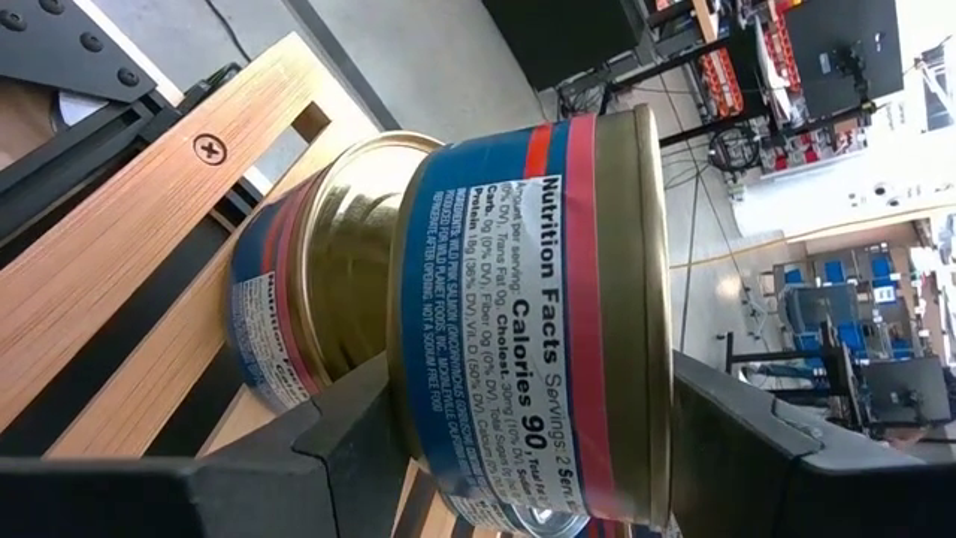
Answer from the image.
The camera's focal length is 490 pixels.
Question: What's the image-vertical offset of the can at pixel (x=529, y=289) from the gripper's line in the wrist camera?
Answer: Approximately 1.0 inches up.

